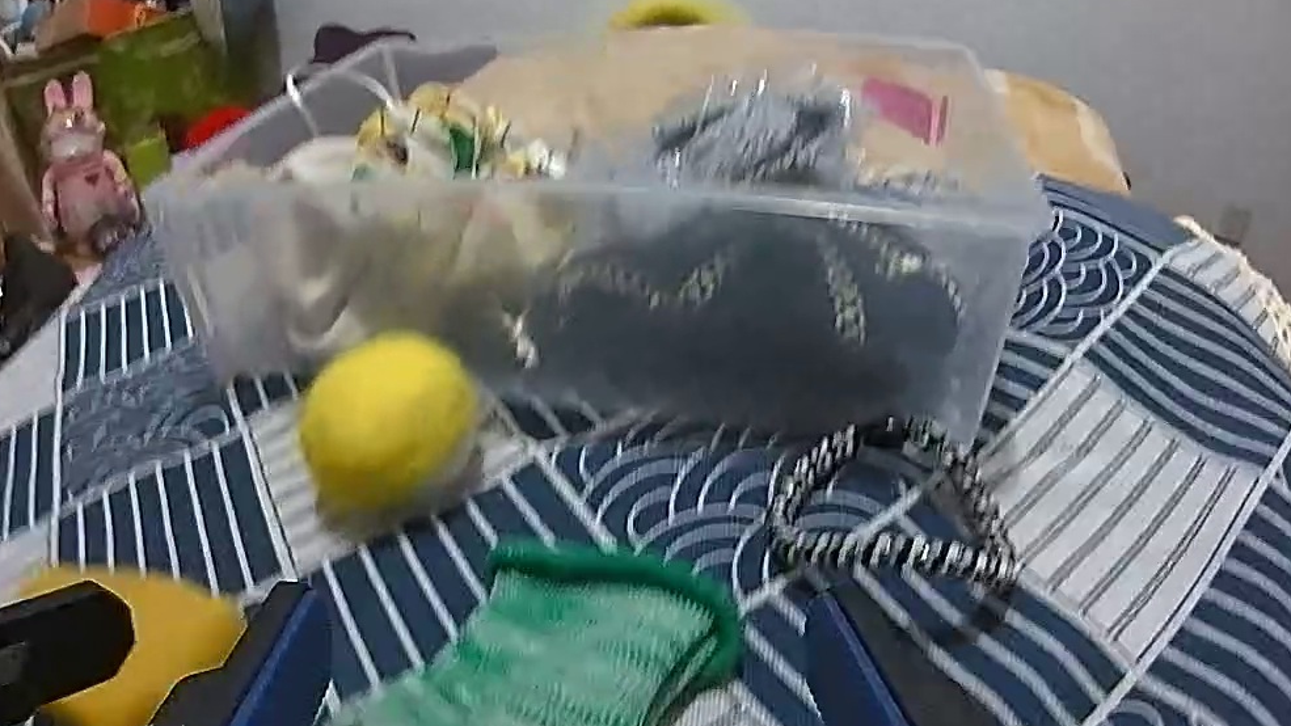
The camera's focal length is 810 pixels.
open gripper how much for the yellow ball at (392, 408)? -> 4.7 cm
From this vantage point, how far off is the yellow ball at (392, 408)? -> 19.2 cm
